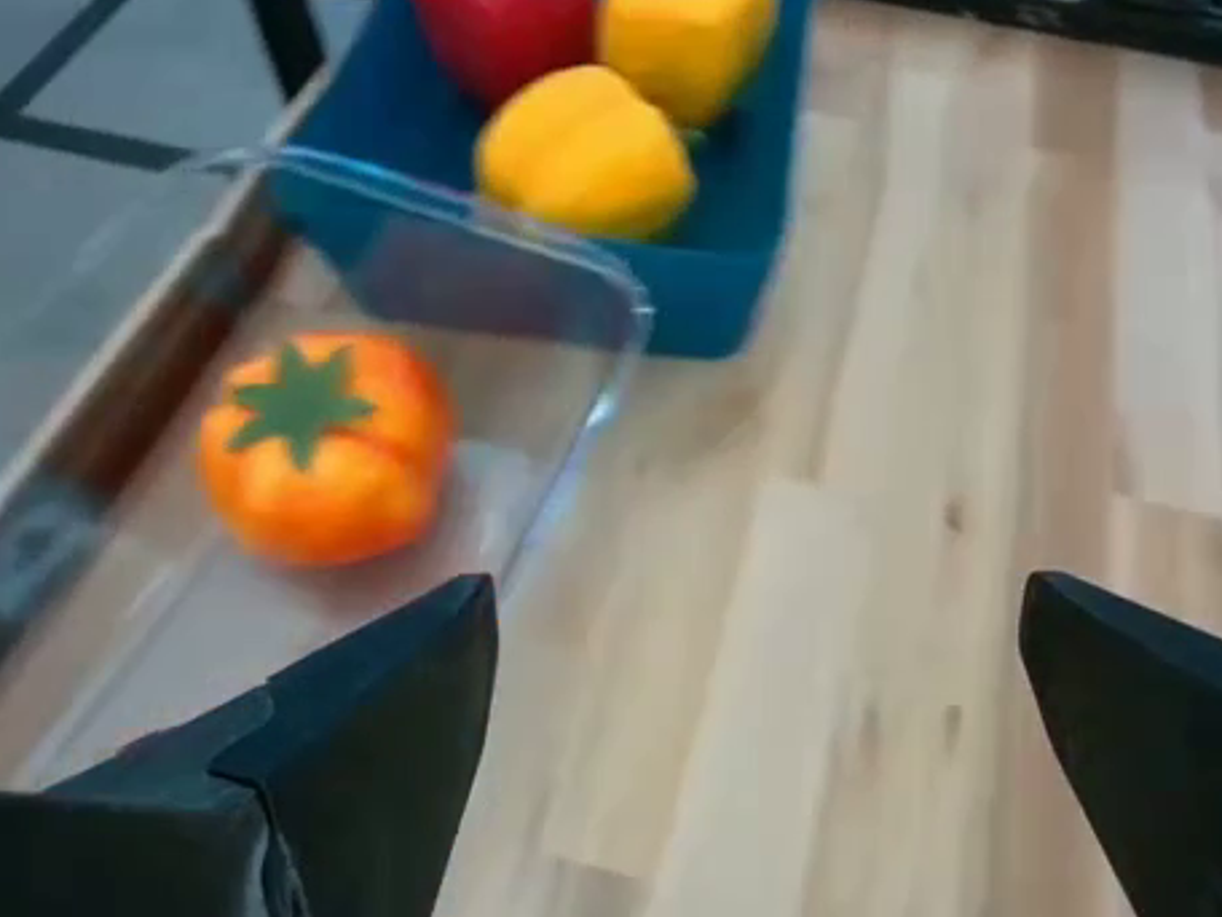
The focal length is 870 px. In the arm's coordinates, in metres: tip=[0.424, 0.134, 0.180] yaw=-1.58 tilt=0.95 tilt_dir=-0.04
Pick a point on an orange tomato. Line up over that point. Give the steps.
Orange tomato: at (325, 446)
Going straight down, the gripper lands at: (698, 873)
Gap right in the image ≈ -0.112 m
Gap up in the image ≈ 0.105 m
Image right, in the arm's axes = (cos(yaw), sin(yaw)) = (cos(-1.58), sin(-1.58)) = (-0.009, -1.000)
Image up, in the arm's axes = (-sin(yaw), cos(yaw)) = (1.000, -0.009)
Move = gap right * image right + gap up * image up = -0.112 * (-0.009, -1.000) + 0.105 * (1.000, -0.009) = (0.106, 0.111) m
Goal = tip + move = (0.424, 0.134) + (0.106, 0.111) = (0.530, 0.245) m
Length of the move = sqrt(0.106^2 + 0.111^2) = 0.153 m
Already lined up (within 0.02 m)? 0.153 >= 0.02, so no
